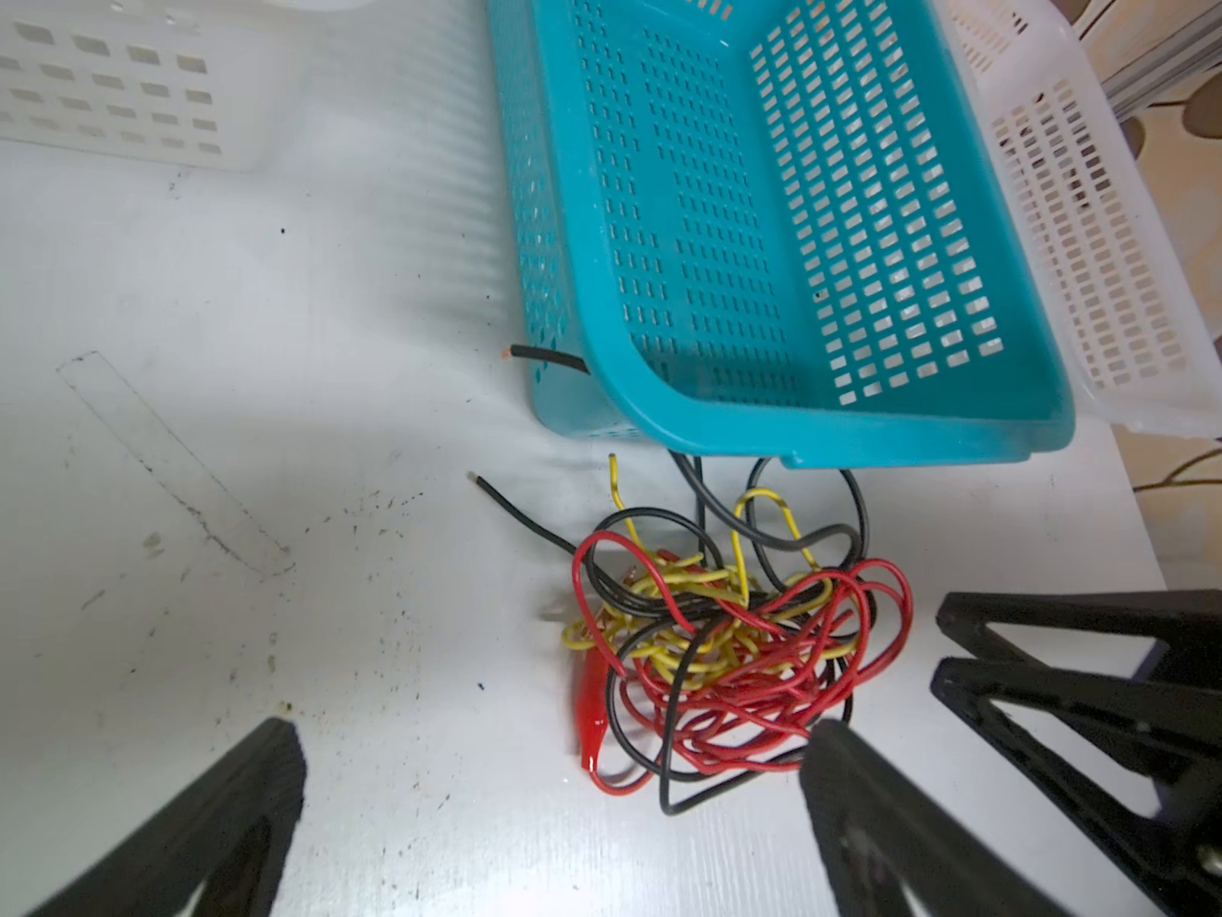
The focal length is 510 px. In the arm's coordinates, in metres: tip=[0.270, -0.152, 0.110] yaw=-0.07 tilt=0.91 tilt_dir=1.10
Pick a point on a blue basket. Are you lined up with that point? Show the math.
Blue basket: at (777, 269)
Going straight down, the gripper lands at: (418, 708)
Gap right in the picture ≈ 0.205 m
Gap up in the picture ≈ 0.234 m
Picture right, in the arm's axes = (cos(yaw), sin(yaw)) = (cos(-0.07), sin(-0.07)) = (0.998, -0.070)
Picture up, in the arm's axes = (-sin(yaw), cos(yaw)) = (0.070, 0.998)
Move = gap right * picture right + gap up * picture up = 0.205 * (0.998, -0.070) + 0.234 * (0.070, 0.998) = (0.221, 0.219) m
Goal = tip + move = (0.270, -0.152) + (0.221, 0.219) = (0.491, 0.067) m
Length of the move = sqrt(0.221^2 + 0.219^2) = 0.311 m
Lined up (within 0.02 m)? 0.311 >= 0.02, so no
